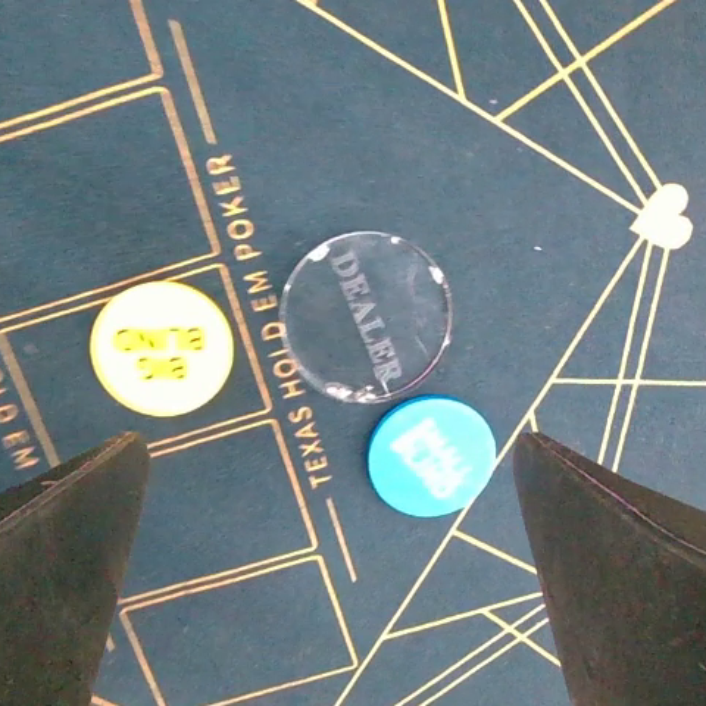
**If the arm swaps the places of the blue small-blind disc located at [433, 441] and the yellow disc located at [159, 341], which way does the yellow disc located at [159, 341] travel in the image, left or right?**
Right

**If the photo were rotated 180 degrees, which side of the blue small-blind disc located at [433, 441] would the yellow disc located at [159, 341] be on, left or right?**
Right

